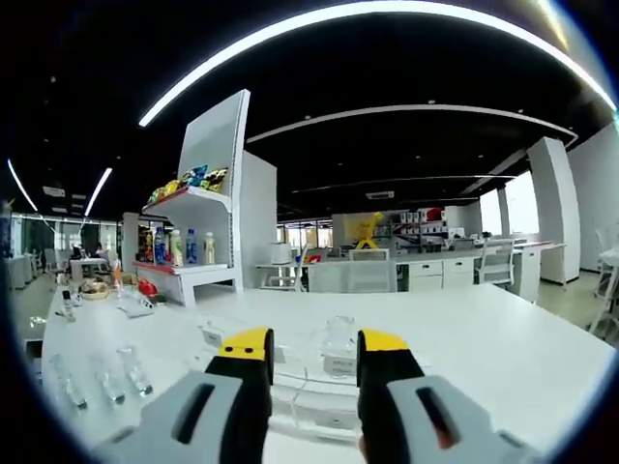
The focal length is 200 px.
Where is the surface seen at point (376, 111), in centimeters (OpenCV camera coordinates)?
(79.7, -163.4, 232.7)

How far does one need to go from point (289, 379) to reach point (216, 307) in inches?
25.98

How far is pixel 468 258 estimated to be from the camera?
1806mm

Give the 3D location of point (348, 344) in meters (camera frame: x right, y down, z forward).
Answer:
(0.041, 0.148, 0.238)

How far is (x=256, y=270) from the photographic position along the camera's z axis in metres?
2.988

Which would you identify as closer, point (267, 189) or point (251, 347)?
point (251, 347)

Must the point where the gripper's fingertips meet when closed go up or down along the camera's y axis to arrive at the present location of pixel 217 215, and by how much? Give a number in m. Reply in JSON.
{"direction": "up", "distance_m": 0.153}

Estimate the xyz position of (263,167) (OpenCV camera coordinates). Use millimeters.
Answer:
(-986, -1177, 3490)

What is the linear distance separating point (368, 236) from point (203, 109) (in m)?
2.886

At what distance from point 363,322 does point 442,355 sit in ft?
0.984

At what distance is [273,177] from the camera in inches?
148.54

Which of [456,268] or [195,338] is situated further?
[456,268]

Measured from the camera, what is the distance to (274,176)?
3.804m

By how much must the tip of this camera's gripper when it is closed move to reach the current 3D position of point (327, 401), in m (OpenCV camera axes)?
(0.001, 0.155, 0.060)

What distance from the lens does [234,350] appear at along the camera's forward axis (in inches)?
2.81

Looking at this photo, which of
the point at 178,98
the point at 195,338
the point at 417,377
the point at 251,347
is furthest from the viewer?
the point at 178,98

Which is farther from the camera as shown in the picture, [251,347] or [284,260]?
[284,260]

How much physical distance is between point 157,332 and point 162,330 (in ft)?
0.074

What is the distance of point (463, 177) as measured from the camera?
161.72 inches

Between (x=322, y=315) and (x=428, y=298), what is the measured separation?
45.4 centimetres

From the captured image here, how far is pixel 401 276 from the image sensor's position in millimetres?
2261

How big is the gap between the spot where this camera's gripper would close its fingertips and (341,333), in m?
0.140

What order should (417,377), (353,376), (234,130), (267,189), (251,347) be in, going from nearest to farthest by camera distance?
(417,377)
(251,347)
(353,376)
(234,130)
(267,189)

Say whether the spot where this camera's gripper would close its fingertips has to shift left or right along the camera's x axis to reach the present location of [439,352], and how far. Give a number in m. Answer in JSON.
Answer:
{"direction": "right", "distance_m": 0.255}

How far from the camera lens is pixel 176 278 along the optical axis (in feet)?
2.359

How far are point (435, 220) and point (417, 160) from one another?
10.229ft

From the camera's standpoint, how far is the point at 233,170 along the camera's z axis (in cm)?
105.7
